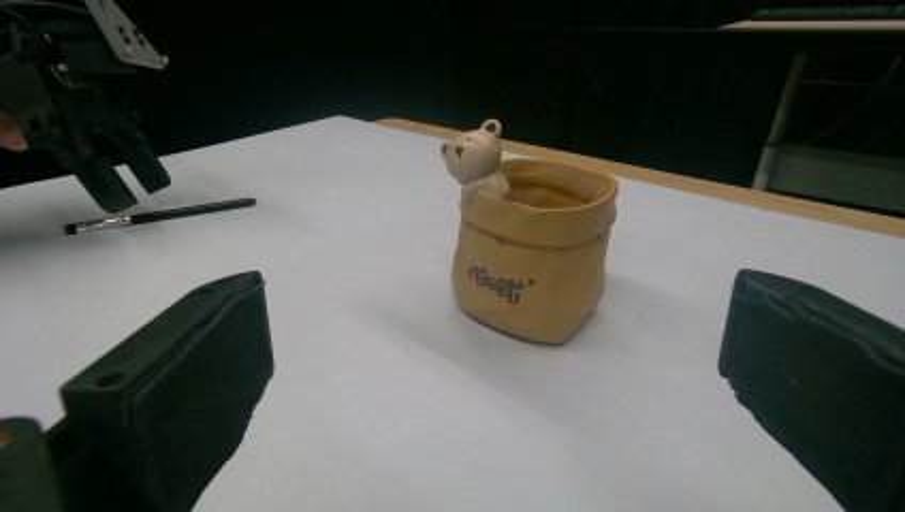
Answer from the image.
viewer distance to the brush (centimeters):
40.2
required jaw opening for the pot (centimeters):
7.4
